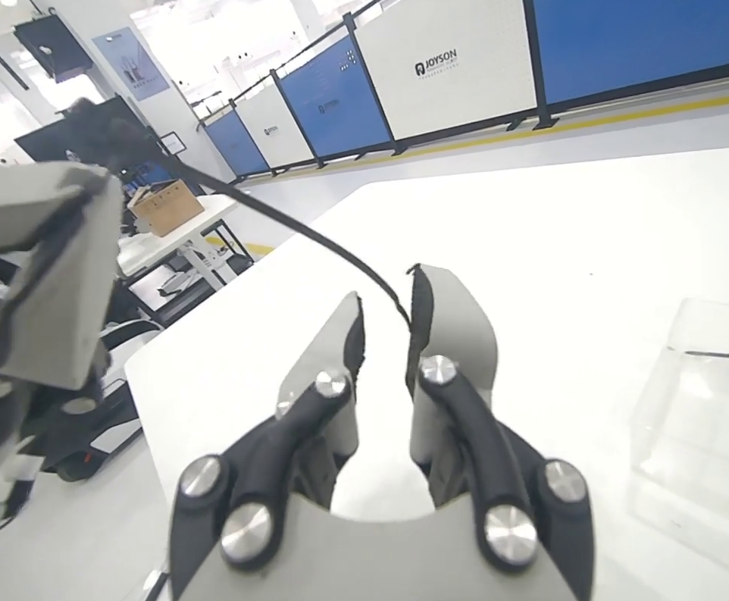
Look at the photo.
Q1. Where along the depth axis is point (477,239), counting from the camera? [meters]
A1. 0.39 meters

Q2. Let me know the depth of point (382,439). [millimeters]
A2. 249 millimeters

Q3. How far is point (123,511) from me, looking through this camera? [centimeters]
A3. 139 centimeters

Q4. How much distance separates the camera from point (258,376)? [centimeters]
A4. 38 centimeters

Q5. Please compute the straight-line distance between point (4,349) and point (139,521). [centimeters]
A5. 165 centimeters

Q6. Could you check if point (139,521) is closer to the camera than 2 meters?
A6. Yep

